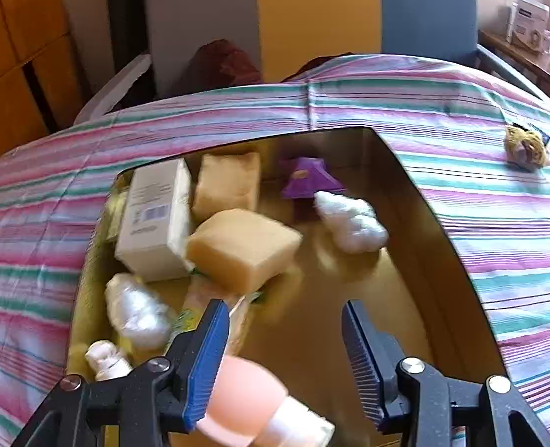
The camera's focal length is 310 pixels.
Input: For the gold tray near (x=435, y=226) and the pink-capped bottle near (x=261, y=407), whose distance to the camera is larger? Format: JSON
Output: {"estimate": "gold tray"}
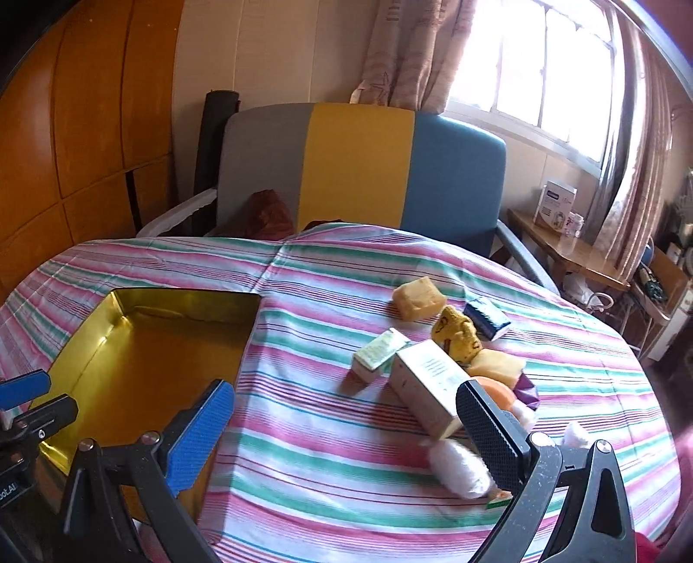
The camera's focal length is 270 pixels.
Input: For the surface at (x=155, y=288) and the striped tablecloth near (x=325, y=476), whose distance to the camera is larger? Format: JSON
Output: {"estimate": "surface at (x=155, y=288)"}
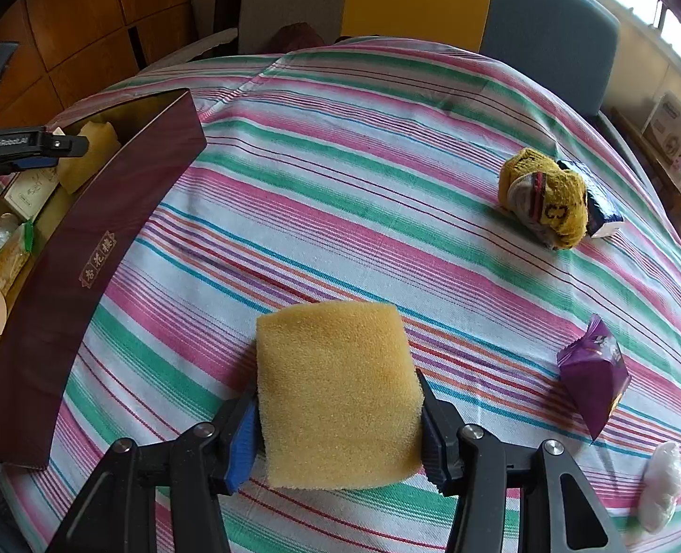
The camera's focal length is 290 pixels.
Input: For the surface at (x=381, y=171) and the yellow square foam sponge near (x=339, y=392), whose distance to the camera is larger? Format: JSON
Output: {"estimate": "surface at (x=381, y=171)"}
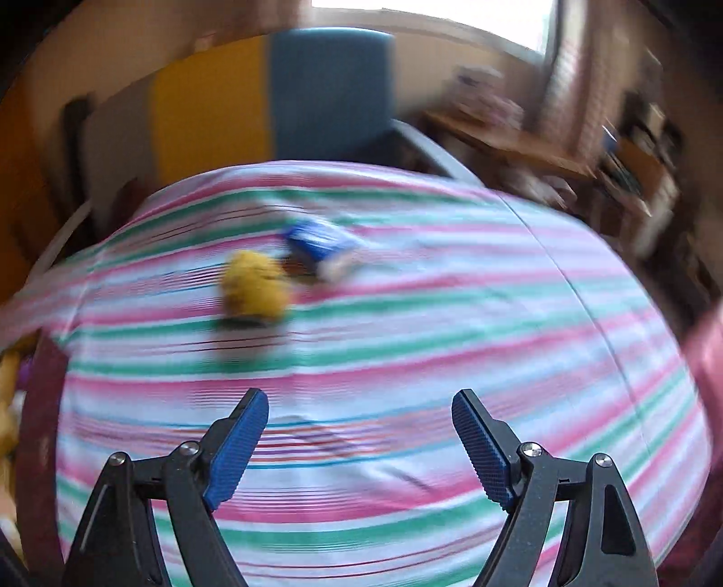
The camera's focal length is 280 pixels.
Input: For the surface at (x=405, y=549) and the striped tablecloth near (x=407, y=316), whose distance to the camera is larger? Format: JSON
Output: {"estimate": "striped tablecloth near (x=407, y=316)"}
